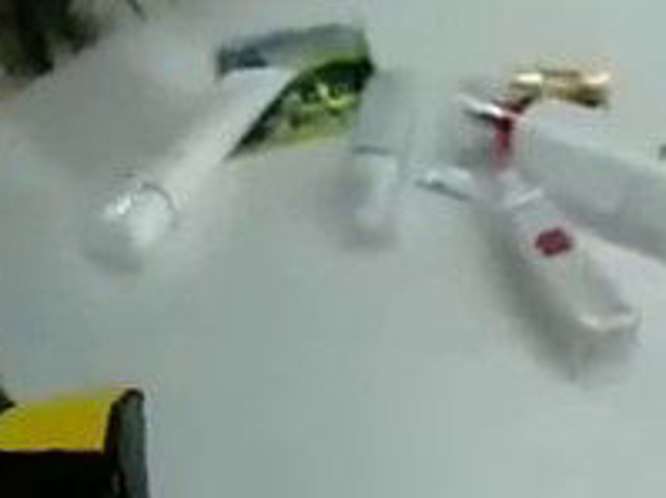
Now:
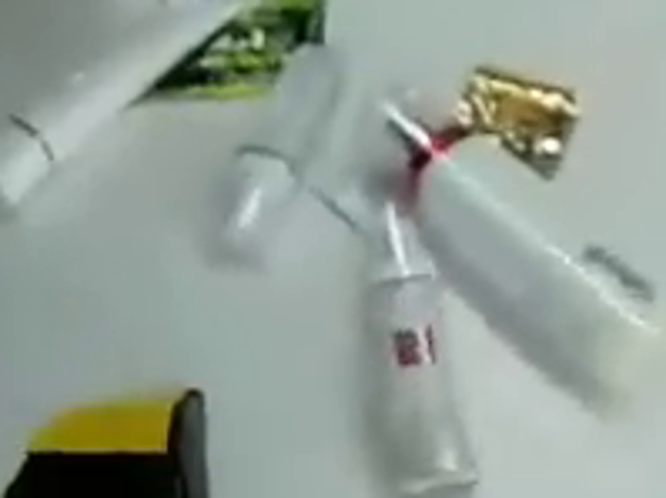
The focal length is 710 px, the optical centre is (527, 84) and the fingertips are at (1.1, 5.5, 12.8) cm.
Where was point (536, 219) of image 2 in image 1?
[610, 140]
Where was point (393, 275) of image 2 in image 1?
[514, 204]
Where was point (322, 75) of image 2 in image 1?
[400, 87]
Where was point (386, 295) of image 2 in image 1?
[514, 220]
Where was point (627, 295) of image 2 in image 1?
out of view
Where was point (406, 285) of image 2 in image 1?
[527, 208]
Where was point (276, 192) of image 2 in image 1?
[391, 180]
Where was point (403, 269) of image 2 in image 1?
[520, 198]
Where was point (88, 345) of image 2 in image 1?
[256, 339]
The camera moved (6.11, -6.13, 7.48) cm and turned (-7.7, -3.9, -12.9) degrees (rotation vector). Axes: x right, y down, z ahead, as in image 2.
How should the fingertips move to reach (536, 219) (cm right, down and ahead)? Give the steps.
In image 1: (610, 140)
Lens distortion: small
Without the rotation = (610, 140) rotated by (7.7, 3.9, 12.9) degrees = (655, 68)
Shift in y = 68 - 219 = -151 px
Pixels from centre = 68 - 84 = -16 px
Depth = (focal length · move down - pixels from centre · move ahead) / shift = (710 · (-6.13) - (-16) · 7.48) / (-151) = (-4352.3 - (-119.68)) / (-151) = -4232.62 / (-151) = 28.0 cm
Right of the camera = (x - centre x) · depth / focal length = (536 - 527) · 28.0 / 710 = 0.4 cm
Down from the camera = (y - centre y) · depth / focal length = (219 - 84) · 28.0 / 710 = 5.3 cm
From the fingertips = (right, down, depth) - fingertips = (0.4, 5.3, 28.0) - (1.1, 5.5, 12.8) = (-0.7, -0.2, 15.2) cm
Between the fingers? no
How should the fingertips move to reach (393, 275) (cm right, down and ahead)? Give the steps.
In image 1: (514, 204)
Lens distortion: small
Without the rotation = (514, 204) rotated by (7.7, 3.9, 12.9) degrees = (546, 108)
Shift in y = 108 - 275 = -167 px
Pixels from centre = 108 - 84 = 24 px
Depth = (focal length · move down - pixels from centre · move ahead) / shift = (710 · (-6.13) - 24 · 7.48) / (-167) = (-4352.3 - 179.52) / (-167) = -4531.82 / (-167) = 27.1 cm
Right of the camera ≈ -5.3 cm
Down from the camera ≈ 7.6 cm
From the fingertips = (right, down, depth) - fingertips = (-5.3, 7.6, 27.1) - (1.1, 5.5, 12.8) = (-6.4, 2.1, 14.3) cm
Between the fingers? no
